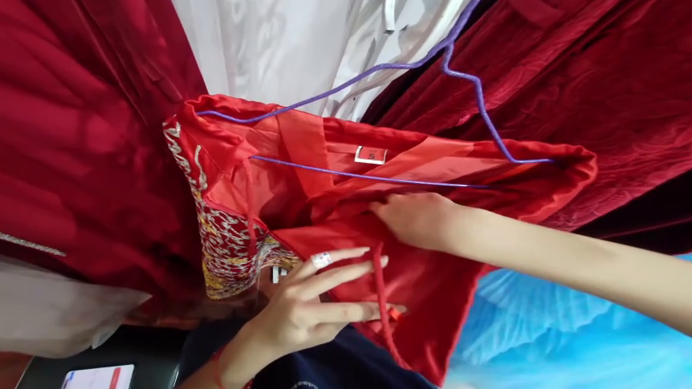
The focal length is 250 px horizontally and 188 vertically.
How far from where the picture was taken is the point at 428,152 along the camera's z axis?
25.6 centimetres

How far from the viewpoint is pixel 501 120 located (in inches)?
13.46

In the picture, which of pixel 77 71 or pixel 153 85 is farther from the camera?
pixel 153 85

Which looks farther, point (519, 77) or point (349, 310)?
point (519, 77)

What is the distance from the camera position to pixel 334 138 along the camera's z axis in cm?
24.0

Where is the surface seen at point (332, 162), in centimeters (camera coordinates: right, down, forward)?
(-1.7, -4.8, 28.6)

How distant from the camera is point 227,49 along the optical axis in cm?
36.0

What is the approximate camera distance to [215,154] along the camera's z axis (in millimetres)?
188

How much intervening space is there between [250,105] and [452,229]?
0.214 m

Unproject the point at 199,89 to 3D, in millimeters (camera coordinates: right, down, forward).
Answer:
(-259, -246, 376)

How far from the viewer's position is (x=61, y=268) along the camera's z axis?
0.420 metres

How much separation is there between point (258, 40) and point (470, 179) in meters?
0.500

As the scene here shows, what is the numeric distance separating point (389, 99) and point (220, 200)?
42.6 cm

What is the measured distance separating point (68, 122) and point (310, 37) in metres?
0.468

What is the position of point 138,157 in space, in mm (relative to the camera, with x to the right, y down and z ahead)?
(-291, -65, 300)

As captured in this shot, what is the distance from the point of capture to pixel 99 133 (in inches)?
8.85

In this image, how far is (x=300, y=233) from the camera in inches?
13.01

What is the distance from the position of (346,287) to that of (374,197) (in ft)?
0.554

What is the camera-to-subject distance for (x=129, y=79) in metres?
0.217

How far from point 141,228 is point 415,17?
2.114 feet
